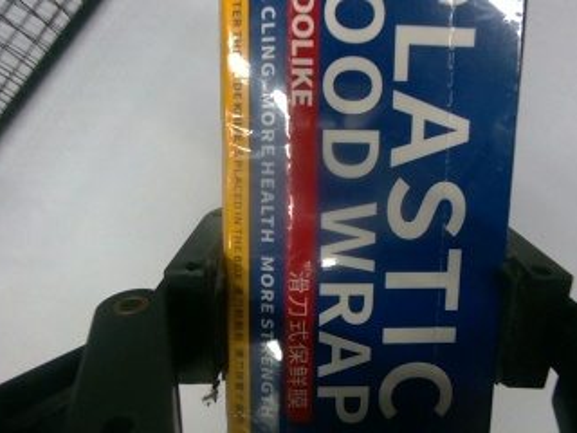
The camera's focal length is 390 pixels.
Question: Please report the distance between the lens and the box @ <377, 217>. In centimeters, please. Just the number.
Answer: 6.2

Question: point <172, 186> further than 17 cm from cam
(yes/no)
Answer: Yes.

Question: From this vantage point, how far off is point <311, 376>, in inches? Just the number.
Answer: 2.7

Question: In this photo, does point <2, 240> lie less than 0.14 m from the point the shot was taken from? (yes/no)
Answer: No.

